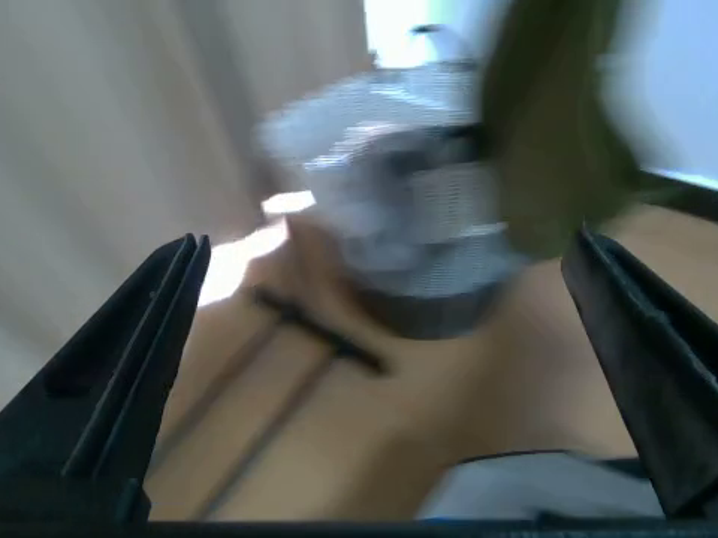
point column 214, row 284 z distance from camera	121.3 centimetres.
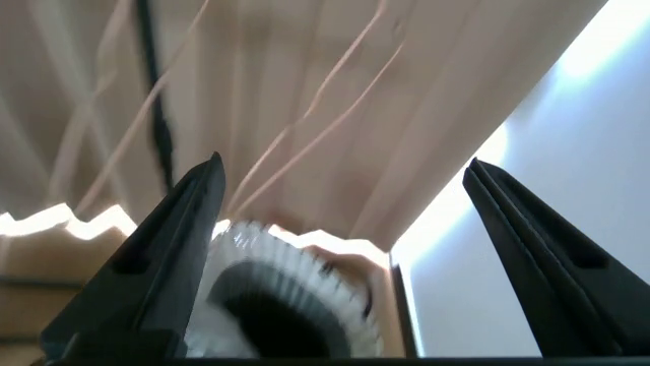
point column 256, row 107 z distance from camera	83.0 centimetres.
